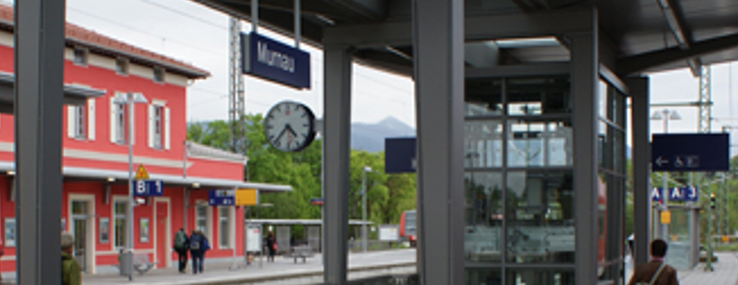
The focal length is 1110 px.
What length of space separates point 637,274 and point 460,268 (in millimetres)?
2252

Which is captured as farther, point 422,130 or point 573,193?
point 573,193

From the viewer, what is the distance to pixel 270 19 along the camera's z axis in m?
14.1

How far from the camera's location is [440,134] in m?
7.88

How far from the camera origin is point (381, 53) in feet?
54.4

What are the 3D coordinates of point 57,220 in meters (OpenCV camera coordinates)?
(-2.29, 0.57, 8.27)

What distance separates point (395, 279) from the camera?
1555cm

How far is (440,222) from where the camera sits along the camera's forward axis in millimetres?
7911

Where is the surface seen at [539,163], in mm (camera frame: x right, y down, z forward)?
(2258, 283, 14712)

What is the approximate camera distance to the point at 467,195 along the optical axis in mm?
15162

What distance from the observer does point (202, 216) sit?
4554cm

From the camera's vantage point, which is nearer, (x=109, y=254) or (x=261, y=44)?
(x=261, y=44)

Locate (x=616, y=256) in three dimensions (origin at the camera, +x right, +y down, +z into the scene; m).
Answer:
(3.78, 1.74, 17.03)

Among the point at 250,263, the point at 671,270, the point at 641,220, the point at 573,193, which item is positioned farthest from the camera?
the point at 250,263

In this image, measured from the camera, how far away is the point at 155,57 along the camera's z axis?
1647 inches

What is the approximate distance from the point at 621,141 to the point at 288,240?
127ft

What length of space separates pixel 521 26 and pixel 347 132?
254cm

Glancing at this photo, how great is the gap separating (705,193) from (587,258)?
160ft

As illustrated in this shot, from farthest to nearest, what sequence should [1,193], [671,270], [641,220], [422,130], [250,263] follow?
[250,263], [1,193], [641,220], [671,270], [422,130]

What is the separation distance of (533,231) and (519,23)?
289cm

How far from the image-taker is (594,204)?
1357 centimetres

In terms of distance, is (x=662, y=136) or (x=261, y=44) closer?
(x=261, y=44)

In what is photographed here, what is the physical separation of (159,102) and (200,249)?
855 cm
